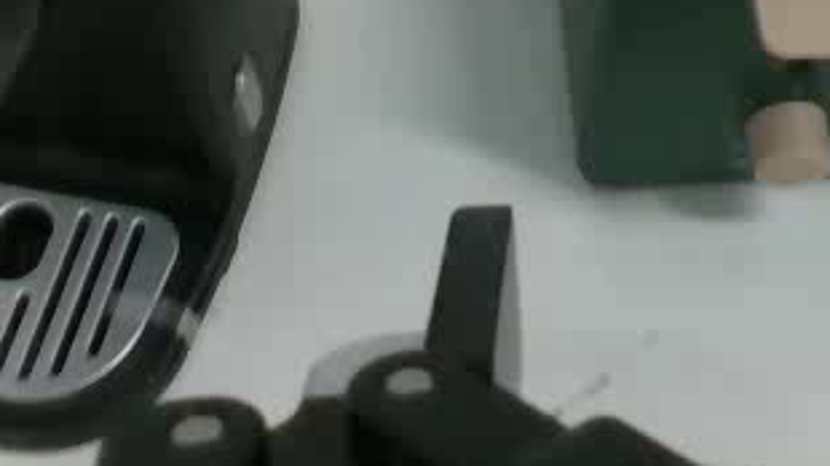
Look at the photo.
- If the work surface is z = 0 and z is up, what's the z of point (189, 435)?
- 38.2 cm
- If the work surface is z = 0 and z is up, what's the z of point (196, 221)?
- 2.2 cm
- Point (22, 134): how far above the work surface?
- 4.0 cm
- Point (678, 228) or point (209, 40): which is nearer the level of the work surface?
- Point (678, 228)
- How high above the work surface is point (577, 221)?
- 0.0 cm
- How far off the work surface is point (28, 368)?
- 2.2 cm
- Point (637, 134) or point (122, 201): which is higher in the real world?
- Point (637, 134)
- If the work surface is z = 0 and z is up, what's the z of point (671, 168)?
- 2.0 cm
